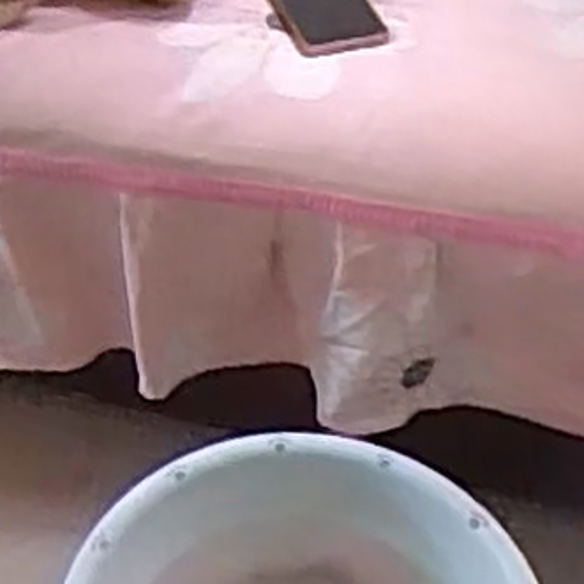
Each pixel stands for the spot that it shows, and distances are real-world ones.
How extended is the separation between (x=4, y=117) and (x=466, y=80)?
36.6cm

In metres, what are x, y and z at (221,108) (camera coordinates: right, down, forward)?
(-0.054, -0.141, 0.949)

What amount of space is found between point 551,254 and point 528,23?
0.206 meters

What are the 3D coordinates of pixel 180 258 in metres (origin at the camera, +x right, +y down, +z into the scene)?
(-0.090, -0.027, 1.002)

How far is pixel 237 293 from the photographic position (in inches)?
40.04

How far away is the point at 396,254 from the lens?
0.936m

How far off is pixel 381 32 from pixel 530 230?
22.1 centimetres

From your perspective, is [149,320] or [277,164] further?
[149,320]

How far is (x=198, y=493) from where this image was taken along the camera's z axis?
2.898ft

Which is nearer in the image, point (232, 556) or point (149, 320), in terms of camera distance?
point (232, 556)

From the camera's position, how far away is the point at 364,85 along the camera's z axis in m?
0.962

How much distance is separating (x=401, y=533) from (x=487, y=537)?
0.206 ft

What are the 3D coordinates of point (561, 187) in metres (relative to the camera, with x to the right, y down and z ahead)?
(0.191, -0.074, 0.897)

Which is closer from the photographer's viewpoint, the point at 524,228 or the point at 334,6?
the point at 524,228

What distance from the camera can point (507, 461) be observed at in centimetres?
108.5

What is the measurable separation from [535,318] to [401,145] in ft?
0.574

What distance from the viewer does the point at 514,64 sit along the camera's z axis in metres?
0.954

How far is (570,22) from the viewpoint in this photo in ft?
3.340

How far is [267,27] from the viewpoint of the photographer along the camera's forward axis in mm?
1012

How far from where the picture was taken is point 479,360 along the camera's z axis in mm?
1018

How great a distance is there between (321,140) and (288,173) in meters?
0.035
